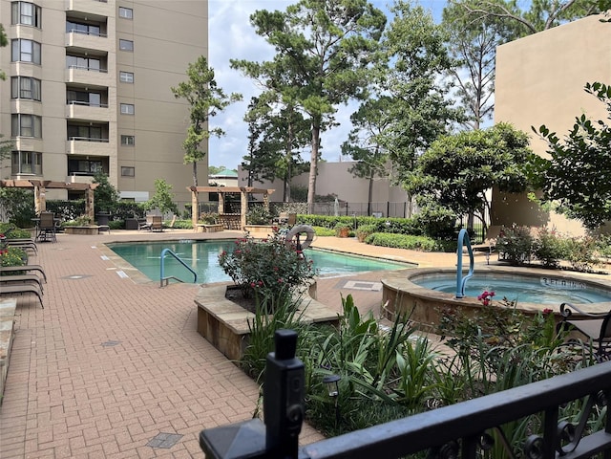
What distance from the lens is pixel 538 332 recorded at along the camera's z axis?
3.77m

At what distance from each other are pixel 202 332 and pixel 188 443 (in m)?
2.65

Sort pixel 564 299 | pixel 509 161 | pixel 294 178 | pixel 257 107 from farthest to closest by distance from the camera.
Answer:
pixel 294 178
pixel 257 107
pixel 509 161
pixel 564 299

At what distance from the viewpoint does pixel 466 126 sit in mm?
27953

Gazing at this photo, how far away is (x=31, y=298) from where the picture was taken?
769 cm

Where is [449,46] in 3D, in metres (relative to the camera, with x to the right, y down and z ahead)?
(9.97, -12.69, 31.25)

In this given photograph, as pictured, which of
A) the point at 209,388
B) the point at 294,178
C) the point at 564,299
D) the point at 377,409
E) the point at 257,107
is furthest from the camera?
the point at 294,178

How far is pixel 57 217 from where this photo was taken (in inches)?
1031

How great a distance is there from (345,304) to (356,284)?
5257 millimetres

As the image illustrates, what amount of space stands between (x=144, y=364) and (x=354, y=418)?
8.03 ft

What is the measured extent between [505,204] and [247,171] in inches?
968

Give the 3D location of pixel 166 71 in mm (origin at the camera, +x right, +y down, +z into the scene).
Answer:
(-10673, -12141, 34594)

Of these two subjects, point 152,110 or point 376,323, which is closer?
point 376,323

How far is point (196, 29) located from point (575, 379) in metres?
39.3

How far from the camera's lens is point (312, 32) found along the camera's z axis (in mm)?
28750

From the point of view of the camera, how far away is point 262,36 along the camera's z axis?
29.1m

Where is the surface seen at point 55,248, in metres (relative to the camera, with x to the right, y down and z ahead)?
(-9.02, 0.67, 16.27)

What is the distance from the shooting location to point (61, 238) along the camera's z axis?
20172 millimetres

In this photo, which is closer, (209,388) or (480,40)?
(209,388)

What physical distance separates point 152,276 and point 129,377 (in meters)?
8.22

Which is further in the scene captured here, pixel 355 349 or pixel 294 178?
pixel 294 178

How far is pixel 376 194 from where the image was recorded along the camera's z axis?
35.2 m

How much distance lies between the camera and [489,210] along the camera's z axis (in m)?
18.5
